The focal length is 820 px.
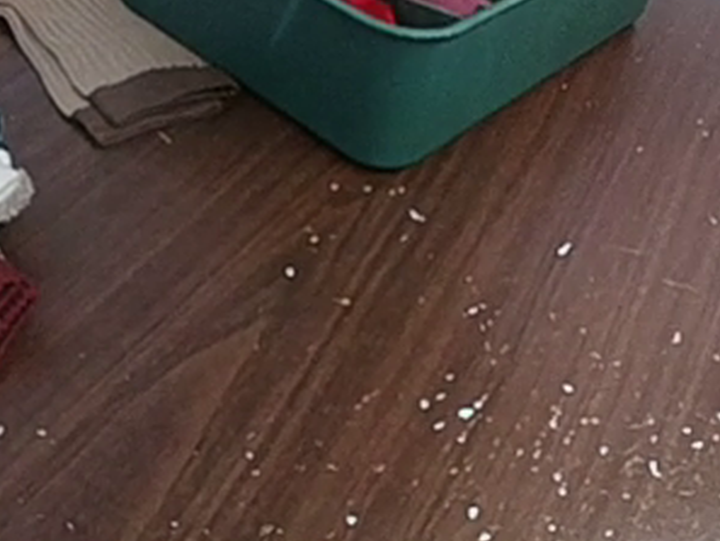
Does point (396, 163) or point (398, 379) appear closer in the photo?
point (398, 379)

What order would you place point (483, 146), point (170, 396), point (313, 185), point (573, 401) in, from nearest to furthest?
point (170, 396) → point (573, 401) → point (313, 185) → point (483, 146)

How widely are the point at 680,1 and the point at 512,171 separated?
280 millimetres

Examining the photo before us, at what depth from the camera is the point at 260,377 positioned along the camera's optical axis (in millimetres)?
292

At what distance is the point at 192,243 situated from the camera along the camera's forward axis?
0.331 metres

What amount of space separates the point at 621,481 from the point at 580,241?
0.122 m

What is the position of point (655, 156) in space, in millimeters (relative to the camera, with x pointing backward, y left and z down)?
(-417, -160, -60)

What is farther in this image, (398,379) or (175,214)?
(175,214)

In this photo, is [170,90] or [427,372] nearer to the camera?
[427,372]

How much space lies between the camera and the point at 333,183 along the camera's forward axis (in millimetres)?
367

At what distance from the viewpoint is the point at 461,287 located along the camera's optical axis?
335mm

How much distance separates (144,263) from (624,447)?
0.201 m

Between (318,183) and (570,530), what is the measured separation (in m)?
0.186

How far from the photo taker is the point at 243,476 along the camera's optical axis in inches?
10.41

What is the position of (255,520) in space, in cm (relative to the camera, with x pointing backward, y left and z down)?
(-25.4, 3.3, 8.1)

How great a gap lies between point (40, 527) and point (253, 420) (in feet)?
0.270

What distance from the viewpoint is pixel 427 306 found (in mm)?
325

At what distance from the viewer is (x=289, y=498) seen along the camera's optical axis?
0.857ft

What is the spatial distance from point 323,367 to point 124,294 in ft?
0.272

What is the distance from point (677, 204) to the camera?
0.393 m

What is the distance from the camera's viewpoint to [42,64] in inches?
15.58

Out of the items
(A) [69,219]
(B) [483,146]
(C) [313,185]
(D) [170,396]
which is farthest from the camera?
(B) [483,146]

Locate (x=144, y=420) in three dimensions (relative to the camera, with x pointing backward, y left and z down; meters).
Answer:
(-0.272, 0.074, 0.052)
